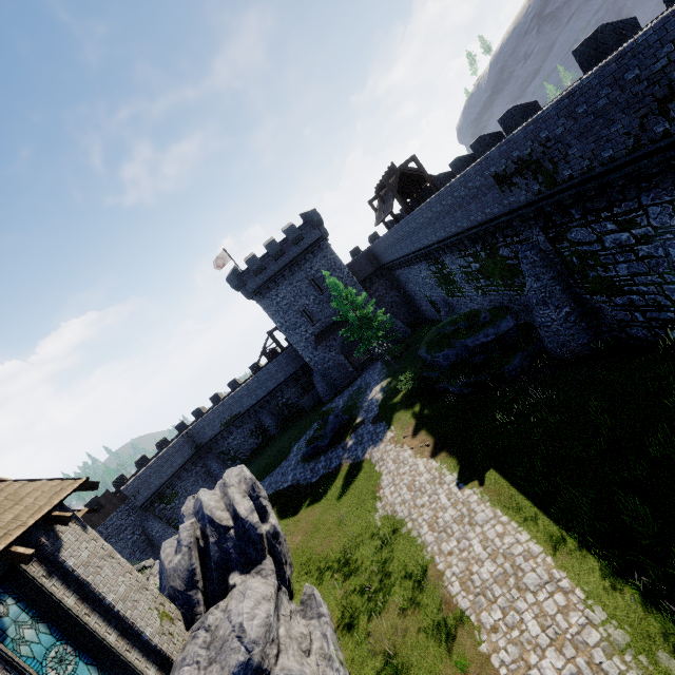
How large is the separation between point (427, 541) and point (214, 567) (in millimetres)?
8011

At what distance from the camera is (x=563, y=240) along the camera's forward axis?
14203mm

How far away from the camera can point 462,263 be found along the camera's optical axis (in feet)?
76.0

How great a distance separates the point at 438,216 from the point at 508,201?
248 inches

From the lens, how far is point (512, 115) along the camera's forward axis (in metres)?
16.8

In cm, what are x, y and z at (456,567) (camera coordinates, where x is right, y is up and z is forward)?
(399, -775, 1134)

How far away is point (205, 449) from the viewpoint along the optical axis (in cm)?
4081

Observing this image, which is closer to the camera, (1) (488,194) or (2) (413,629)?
(2) (413,629)

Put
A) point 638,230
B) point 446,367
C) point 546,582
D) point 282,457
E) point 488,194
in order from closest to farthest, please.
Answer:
point 546,582 → point 638,230 → point 488,194 → point 446,367 → point 282,457

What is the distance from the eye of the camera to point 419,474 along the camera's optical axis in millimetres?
16594

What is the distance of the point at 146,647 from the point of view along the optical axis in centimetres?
956

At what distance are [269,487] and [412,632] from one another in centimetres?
1781

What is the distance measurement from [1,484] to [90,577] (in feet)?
12.1

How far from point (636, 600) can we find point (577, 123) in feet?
41.5

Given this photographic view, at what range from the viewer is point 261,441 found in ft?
136

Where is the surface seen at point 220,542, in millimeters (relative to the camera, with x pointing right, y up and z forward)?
(-4424, -7788, 12812)

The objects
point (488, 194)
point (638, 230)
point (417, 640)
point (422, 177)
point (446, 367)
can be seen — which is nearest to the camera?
point (417, 640)

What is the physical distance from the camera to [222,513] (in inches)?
535

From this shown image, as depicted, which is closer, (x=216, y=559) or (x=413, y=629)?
(x=413, y=629)

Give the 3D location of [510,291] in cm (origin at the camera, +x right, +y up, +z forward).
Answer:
(1047, 277, 2038)

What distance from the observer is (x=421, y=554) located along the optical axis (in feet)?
41.5

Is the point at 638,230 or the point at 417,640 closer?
the point at 417,640

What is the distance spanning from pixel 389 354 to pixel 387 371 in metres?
2.65
